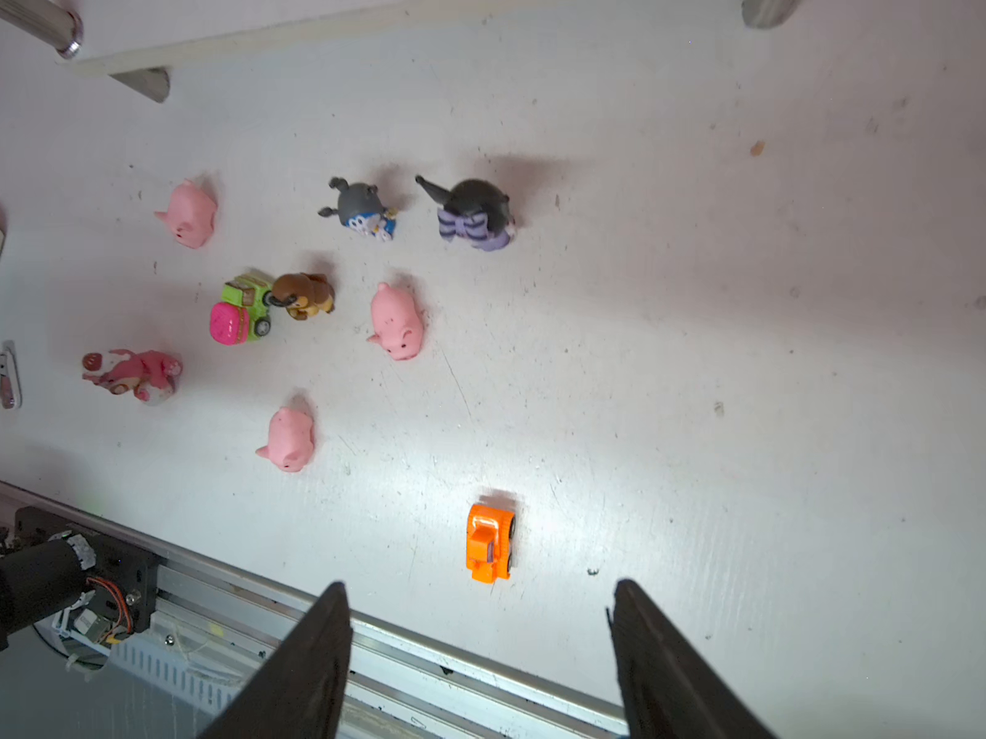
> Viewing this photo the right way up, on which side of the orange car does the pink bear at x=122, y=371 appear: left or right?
left
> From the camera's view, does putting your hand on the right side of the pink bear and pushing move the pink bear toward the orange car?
no
